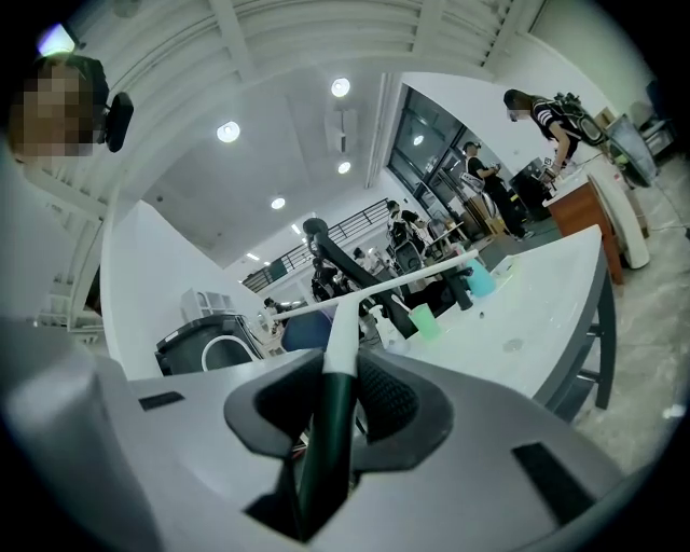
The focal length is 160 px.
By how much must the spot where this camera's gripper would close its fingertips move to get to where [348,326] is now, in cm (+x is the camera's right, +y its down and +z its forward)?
(1.1, -1.1, 1.4)

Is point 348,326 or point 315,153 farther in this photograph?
point 315,153

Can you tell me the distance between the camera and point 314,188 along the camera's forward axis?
17.895 feet

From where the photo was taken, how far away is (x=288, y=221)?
239.71 inches

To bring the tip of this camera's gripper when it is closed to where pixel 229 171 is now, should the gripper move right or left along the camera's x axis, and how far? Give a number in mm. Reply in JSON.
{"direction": "left", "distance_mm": 2936}

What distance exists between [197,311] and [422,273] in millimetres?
2603

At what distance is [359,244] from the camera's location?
593.9 centimetres

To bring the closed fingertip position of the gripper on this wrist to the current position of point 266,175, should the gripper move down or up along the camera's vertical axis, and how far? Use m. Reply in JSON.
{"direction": "up", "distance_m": 2.826}

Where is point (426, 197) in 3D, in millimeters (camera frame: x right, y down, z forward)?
(2766, -2463, 4818)

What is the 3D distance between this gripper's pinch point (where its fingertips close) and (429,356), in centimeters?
36.5

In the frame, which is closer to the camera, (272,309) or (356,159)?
(272,309)

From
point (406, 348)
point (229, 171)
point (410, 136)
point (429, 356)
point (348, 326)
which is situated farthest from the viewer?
point (410, 136)

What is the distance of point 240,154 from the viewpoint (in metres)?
3.101

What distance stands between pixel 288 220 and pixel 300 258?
1.613 meters

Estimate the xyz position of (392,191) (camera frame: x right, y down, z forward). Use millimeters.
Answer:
(1850, -3003, 5586)

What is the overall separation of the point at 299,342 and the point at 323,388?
1.173 m

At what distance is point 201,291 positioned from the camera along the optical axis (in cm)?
200.5

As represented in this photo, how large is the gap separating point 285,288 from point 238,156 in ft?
14.120

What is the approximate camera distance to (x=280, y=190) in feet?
15.658

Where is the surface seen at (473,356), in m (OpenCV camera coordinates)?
(0.261, 0.170, 0.252)

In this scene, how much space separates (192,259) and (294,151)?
12.220 feet

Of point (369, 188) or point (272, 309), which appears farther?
point (369, 188)

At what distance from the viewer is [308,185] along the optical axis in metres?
5.216

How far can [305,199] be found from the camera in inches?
225.24

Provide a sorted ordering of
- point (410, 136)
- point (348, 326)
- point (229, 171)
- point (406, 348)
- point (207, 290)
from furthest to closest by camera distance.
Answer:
1. point (410, 136)
2. point (229, 171)
3. point (207, 290)
4. point (406, 348)
5. point (348, 326)

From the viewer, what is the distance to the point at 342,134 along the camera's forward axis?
3682 millimetres

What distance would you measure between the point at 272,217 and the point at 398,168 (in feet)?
16.039
